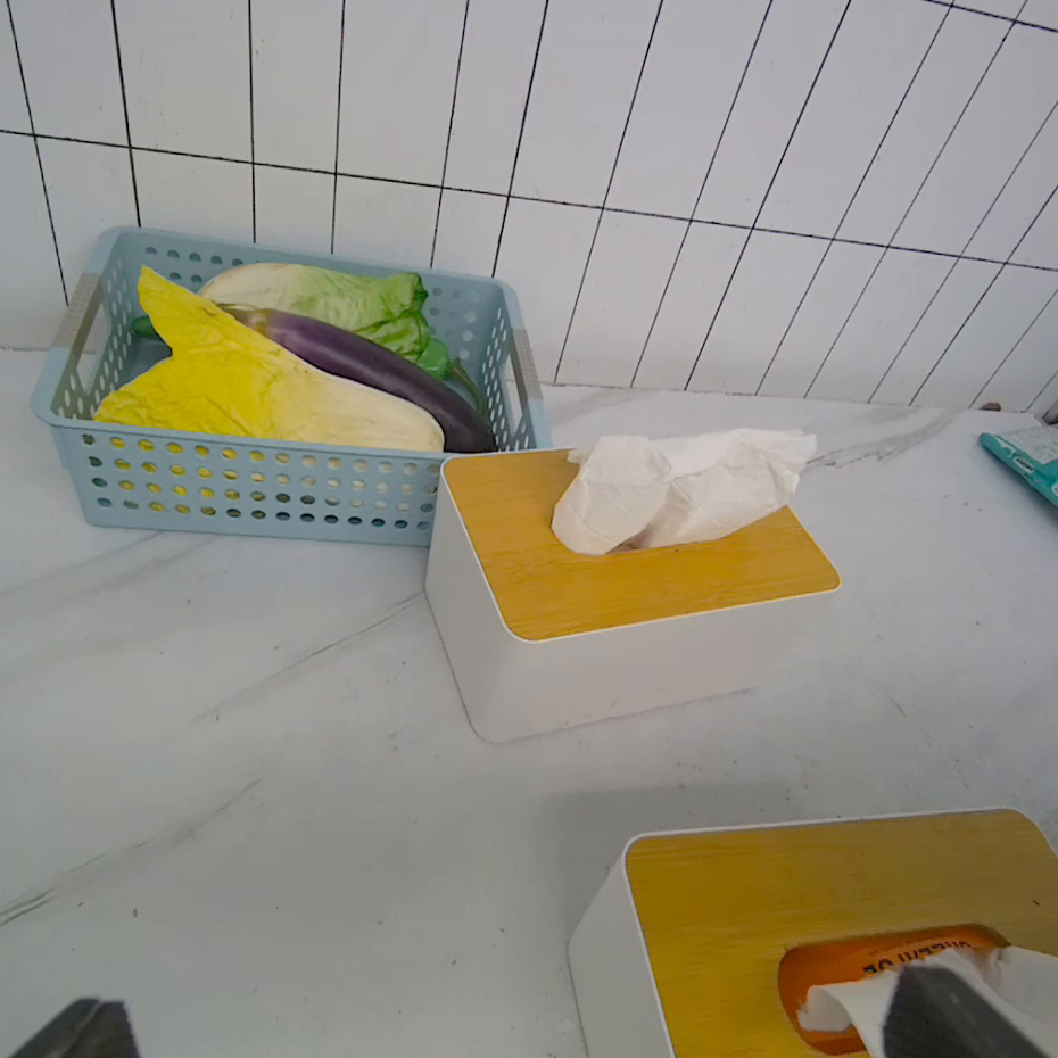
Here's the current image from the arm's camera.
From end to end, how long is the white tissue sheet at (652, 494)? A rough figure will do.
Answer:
12 cm.
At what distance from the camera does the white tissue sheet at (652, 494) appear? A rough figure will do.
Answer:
38 cm.
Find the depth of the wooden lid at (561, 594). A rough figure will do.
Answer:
38 cm.
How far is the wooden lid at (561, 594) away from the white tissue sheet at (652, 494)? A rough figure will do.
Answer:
6 cm.
